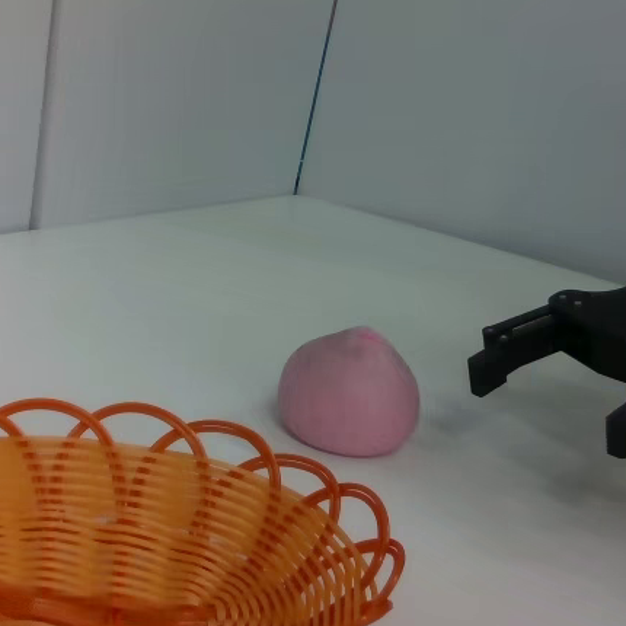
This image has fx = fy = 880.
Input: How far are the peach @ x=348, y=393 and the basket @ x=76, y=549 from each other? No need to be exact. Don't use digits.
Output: fourteen centimetres
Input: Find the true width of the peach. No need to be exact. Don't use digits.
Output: six centimetres
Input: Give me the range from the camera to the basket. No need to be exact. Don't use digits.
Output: twenty-eight centimetres
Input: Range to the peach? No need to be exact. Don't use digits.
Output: thirty-eight centimetres
